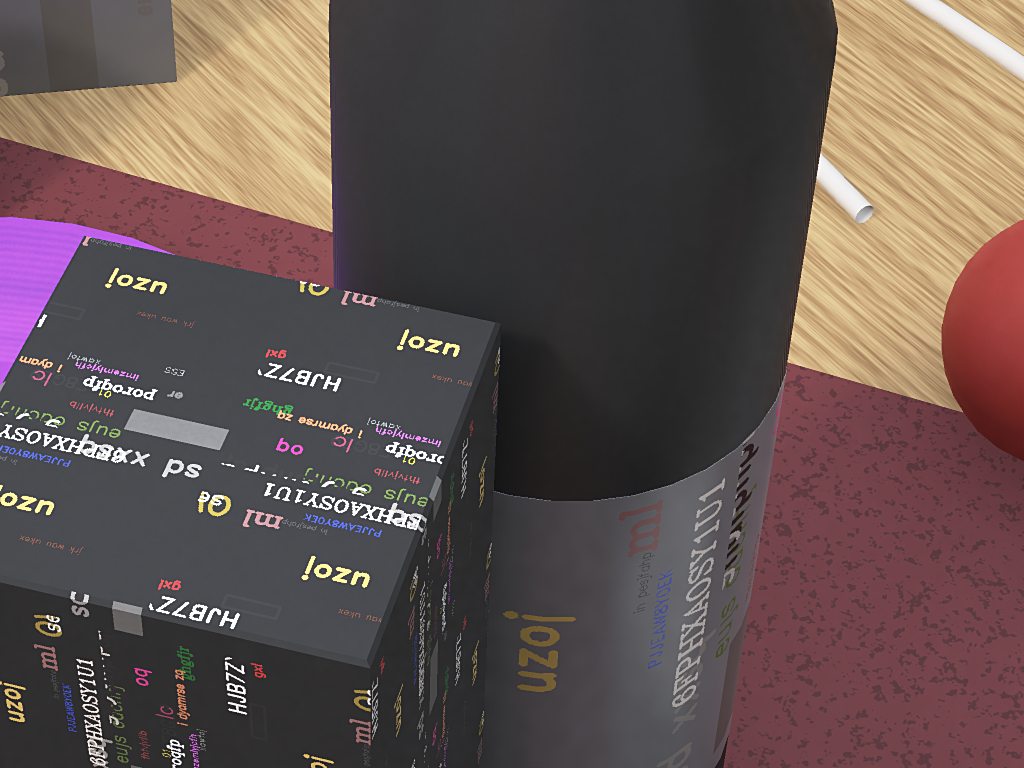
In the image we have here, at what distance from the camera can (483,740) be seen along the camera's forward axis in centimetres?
53.6

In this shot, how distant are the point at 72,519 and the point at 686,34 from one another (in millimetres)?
123

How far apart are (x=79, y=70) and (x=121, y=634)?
420 mm

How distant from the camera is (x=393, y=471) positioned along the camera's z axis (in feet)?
1.356

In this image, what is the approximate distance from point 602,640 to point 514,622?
0.018 m

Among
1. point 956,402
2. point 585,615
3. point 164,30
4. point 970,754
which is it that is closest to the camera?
point 585,615

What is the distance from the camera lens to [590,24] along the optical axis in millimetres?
416

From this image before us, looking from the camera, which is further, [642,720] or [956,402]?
[956,402]

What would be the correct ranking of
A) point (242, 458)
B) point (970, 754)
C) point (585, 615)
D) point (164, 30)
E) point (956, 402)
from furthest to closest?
point (164, 30)
point (956, 402)
point (970, 754)
point (585, 615)
point (242, 458)

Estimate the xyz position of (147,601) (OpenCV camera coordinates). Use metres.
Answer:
(-0.055, 0.033, 0.394)

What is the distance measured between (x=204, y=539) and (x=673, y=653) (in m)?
0.148

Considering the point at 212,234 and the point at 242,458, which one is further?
the point at 212,234

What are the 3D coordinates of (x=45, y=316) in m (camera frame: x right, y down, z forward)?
(-0.077, -0.011, 0.434)

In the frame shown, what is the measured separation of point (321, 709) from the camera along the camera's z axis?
39.8 cm

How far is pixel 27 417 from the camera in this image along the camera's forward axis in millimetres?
419

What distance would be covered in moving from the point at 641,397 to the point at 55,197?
1.115ft

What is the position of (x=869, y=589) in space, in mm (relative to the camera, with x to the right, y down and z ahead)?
(91, 52, 669)

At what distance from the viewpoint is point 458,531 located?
44.0 centimetres

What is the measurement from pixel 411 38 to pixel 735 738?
0.854 feet

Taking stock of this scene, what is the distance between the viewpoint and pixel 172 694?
1.330 feet

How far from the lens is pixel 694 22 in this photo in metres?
0.420

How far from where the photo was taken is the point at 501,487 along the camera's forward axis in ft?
1.574

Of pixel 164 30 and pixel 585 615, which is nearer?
pixel 585 615
